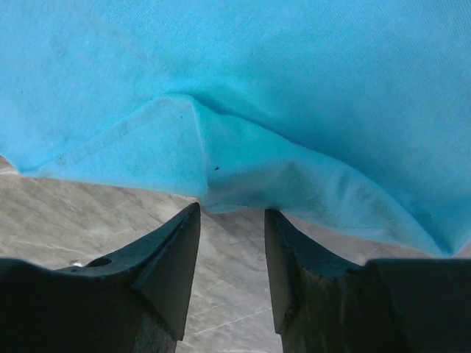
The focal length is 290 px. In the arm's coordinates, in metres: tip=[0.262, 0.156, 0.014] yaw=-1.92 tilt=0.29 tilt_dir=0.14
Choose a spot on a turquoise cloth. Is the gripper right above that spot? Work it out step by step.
Turquoise cloth: at (319, 110)
Going straight down, the gripper lands at: (230, 210)
Error right in the image ≈ 0.037 m
Error up in the image ≈ 0.057 m
Image right, in the arm's axes = (cos(yaw), sin(yaw)) = (cos(-1.92), sin(-1.92)) = (-0.342, -0.940)
Image up, in the arm's axes = (-sin(yaw), cos(yaw)) = (0.940, -0.342)
Move = error right × image right + error up × image up = 0.037 × (-0.342, -0.940) + 0.057 × (0.940, -0.342) = (0.041, -0.054) m
Goal = tip + move = (0.262, 0.156) + (0.041, -0.054) = (0.303, 0.102) m
Length of the move = √(0.041² + (-0.054)²) = 0.068 m
Lined up (within 0.02 m)? 0.068 ≥ 0.02, so no
